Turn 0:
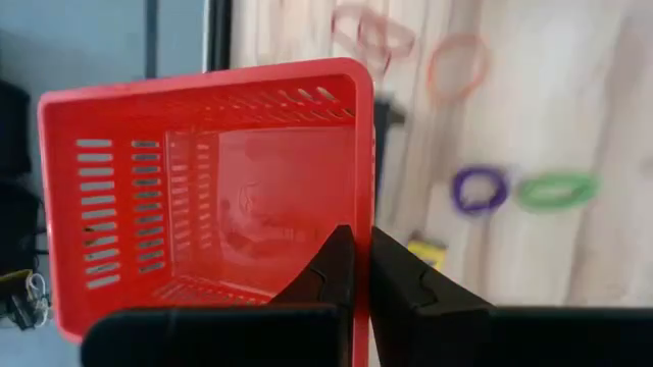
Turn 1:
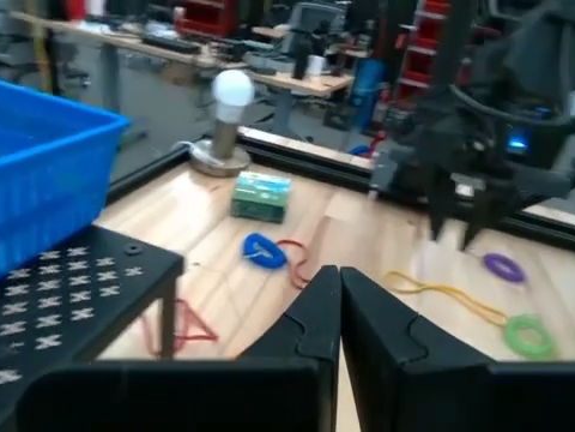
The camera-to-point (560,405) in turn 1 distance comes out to 35 millimetres.
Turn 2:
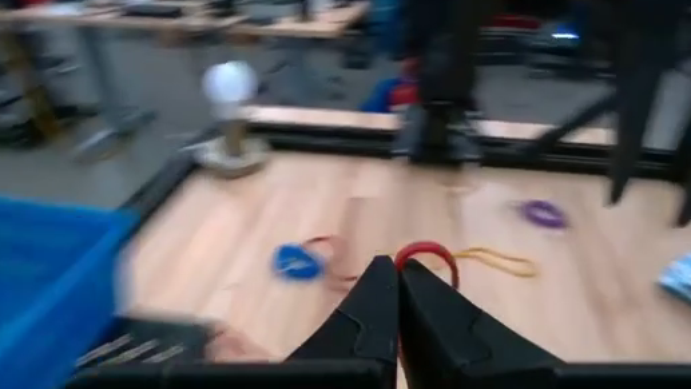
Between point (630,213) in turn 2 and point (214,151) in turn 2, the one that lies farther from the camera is point (214,151) in turn 2.
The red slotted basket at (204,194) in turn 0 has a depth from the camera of 191 millimetres.
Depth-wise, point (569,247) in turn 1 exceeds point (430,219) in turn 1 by 157 millimetres.
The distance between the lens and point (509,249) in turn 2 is 504 millimetres.
